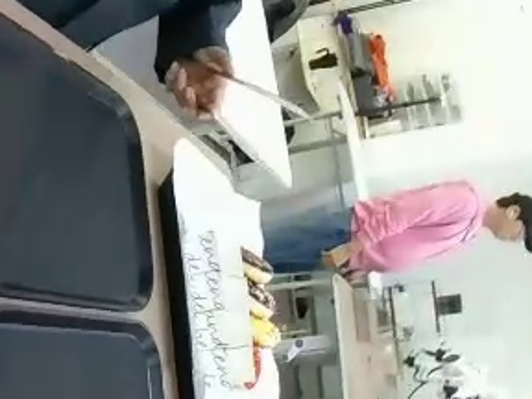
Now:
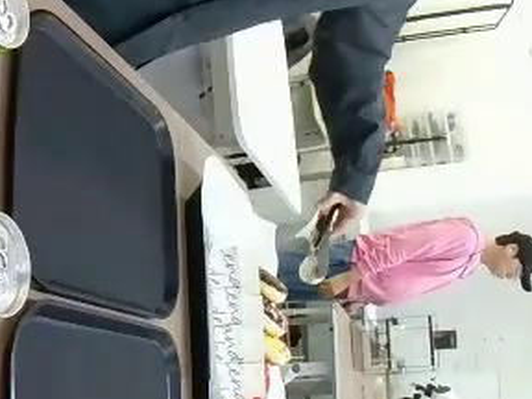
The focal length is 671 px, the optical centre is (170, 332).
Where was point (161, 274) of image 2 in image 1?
[134, 265]
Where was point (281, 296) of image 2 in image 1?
[267, 276]
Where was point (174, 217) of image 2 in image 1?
[145, 204]
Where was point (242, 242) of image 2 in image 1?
[220, 225]
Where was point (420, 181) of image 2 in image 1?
[417, 145]
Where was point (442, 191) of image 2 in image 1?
[439, 153]
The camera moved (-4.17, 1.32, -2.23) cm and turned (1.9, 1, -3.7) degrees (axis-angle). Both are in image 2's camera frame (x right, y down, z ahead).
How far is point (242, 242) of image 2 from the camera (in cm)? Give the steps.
In image 1: (220, 225)
Lens distortion: small
Without the rotation = (220, 225) rotated by (-1.9, -1, 3.7) degrees = (214, 251)
Disparity in x = 214 - 242 = -28 px
Pixels from centre = 214 - 170 = 44 px
Depth = (focal length * move right - pixels from centre * move ahead) / disparity = (671 * (-4.17) - 44 * (-2.23)) / (-28) = (-2798.07 - (-98.12)) / (-28) = -2699.95 / (-28) = 96.4 cm
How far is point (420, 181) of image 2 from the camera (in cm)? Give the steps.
In image 1: (417, 145)
Lens distortion: too large to triangulate
Depth by eye ~ 382.4 cm
